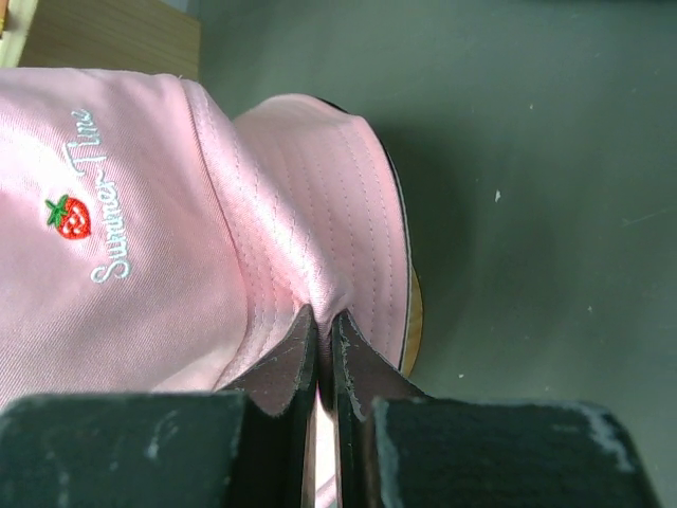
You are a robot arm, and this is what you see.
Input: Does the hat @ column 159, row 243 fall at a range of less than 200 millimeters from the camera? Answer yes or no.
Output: Yes
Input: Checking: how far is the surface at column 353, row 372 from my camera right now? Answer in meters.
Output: 0.087 meters
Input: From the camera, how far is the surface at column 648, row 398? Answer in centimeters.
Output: 18.0 centimeters
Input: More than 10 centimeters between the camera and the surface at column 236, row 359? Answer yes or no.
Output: Yes
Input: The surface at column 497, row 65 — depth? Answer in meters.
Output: 0.251 meters
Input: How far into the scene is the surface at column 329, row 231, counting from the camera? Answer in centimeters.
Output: 16.4 centimeters
